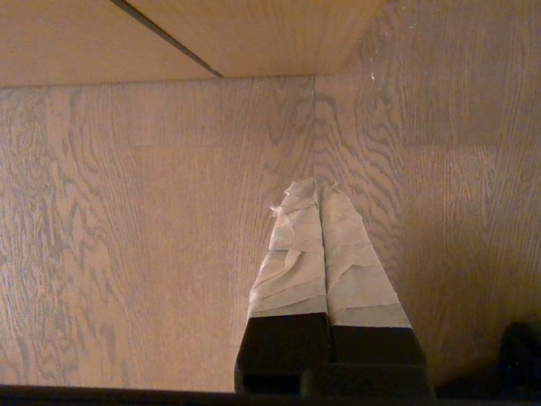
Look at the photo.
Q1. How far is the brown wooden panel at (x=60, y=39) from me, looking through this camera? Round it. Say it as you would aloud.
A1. Twenty-nine centimetres.

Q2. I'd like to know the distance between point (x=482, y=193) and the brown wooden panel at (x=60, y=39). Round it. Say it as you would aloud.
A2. Fifty-four centimetres.

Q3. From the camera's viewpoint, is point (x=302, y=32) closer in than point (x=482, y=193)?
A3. Yep.

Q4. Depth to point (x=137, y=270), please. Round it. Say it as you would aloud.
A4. Fifty-eight centimetres.

